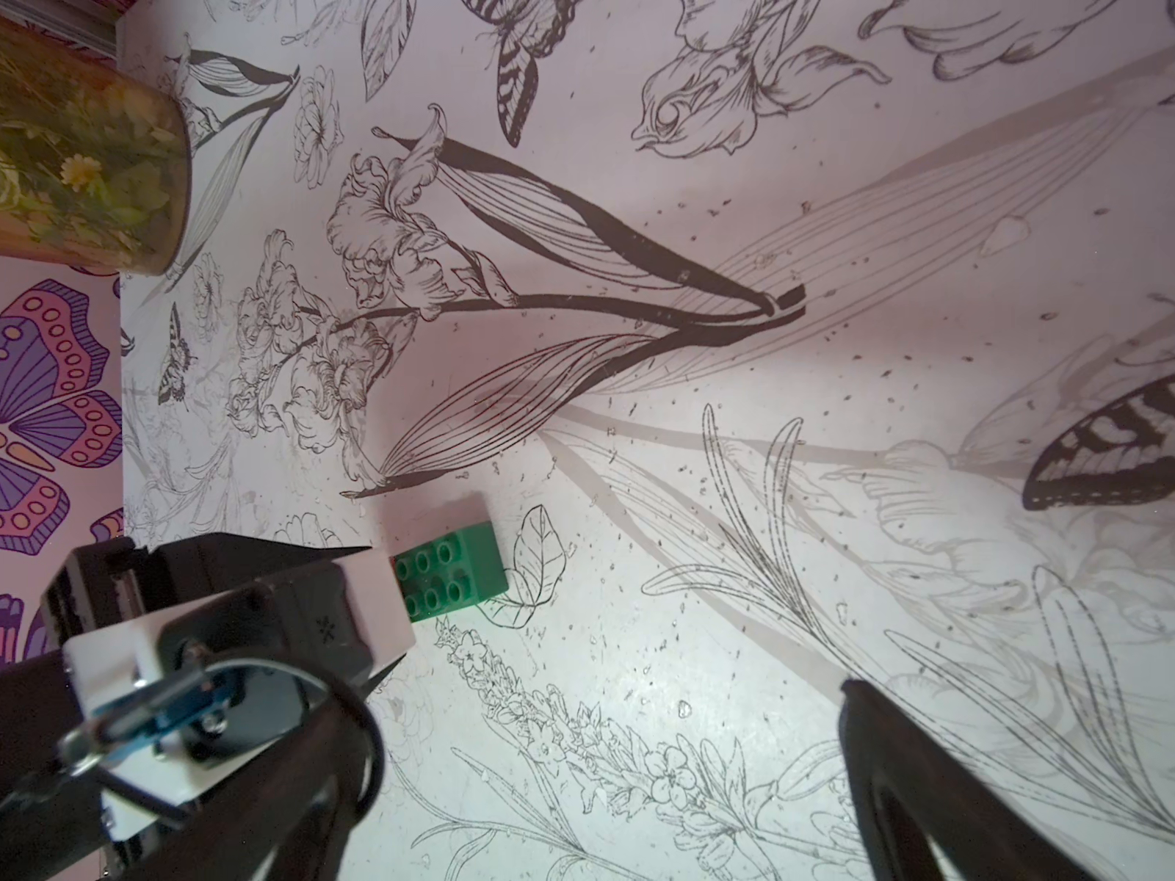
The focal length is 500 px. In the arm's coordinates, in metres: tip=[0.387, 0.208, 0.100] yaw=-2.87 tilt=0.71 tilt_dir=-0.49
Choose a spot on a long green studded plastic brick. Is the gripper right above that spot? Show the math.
Long green studded plastic brick: at (451, 576)
Spot straight below the gripper: (745, 588)
Gap right in the image ≈ -0.126 m
Gap up in the image ≈ -0.010 m (measured parallel to the ground, though from here the point appears above the landing spot)
Image right, in the arm's axes = (cos(yaw), sin(yaw)) = (cos(-2.87), sin(-2.87)) = (-0.963, -0.268)
Image up, in the arm's axes = (-sin(yaw), cos(yaw)) = (0.268, -0.963)
Move = gap right × image right + gap up × image up = -0.126 × (-0.963, -0.268) + (-0.010) × (0.268, -0.963) = (0.119, 0.043) m
Goal = tip + move = (0.387, 0.208) + (0.119, 0.043) = (0.506, 0.251) m
Distance to move = √(0.119² + 0.043²) = 0.127 m
Lined up (within 0.02 m)? 0.127 ≥ 0.02, so no
